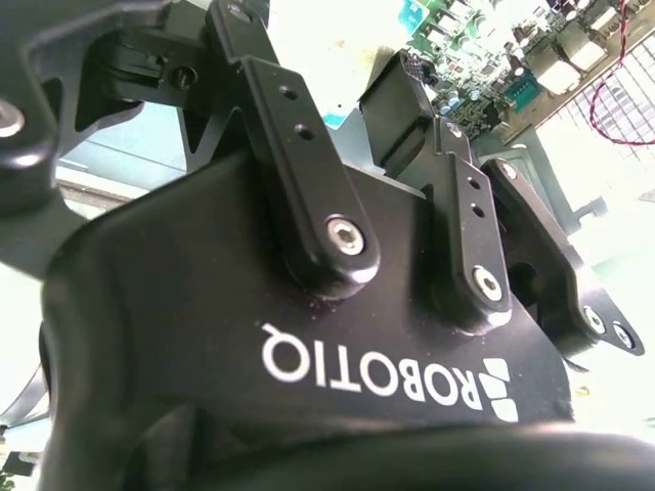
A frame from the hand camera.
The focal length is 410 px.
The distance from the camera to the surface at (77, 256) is fifty-nine millimetres.
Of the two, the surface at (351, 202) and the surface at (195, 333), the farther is the surface at (351, 202).
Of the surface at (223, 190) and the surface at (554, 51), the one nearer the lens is the surface at (223, 190).
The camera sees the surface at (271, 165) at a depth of eighty millimetres.
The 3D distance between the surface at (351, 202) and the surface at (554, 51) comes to two hundred sixty-two millimetres.
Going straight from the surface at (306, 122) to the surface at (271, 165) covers seventeen millimetres.
